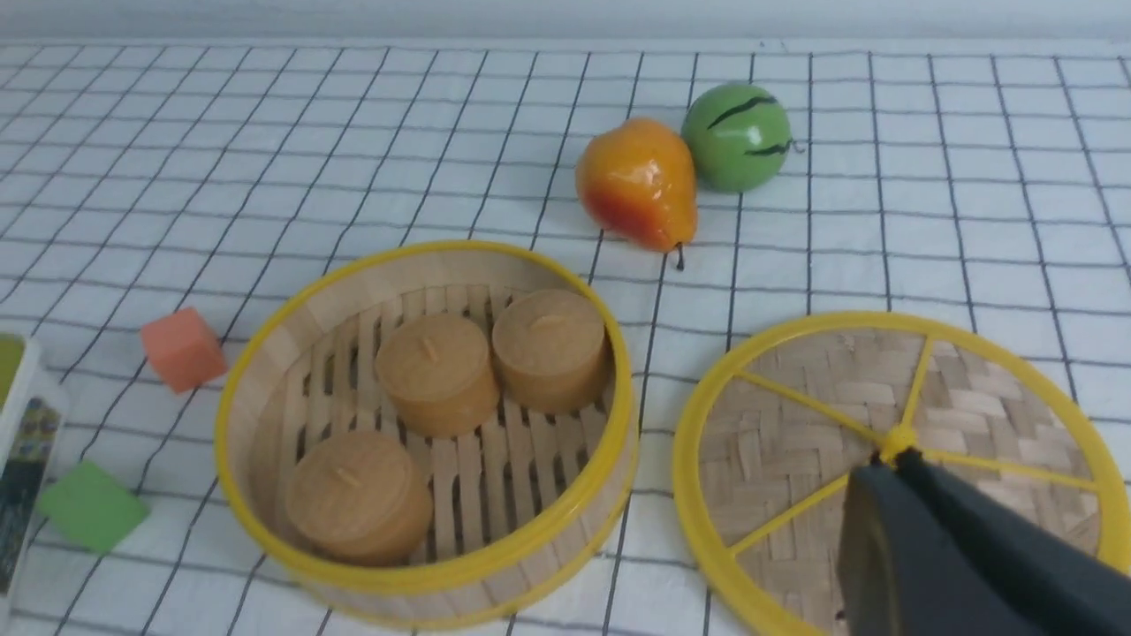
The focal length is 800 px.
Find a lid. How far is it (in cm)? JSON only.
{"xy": [548, 334], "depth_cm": 43.5}
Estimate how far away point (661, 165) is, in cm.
51.7
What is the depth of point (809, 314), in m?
0.511
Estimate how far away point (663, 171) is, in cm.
51.8
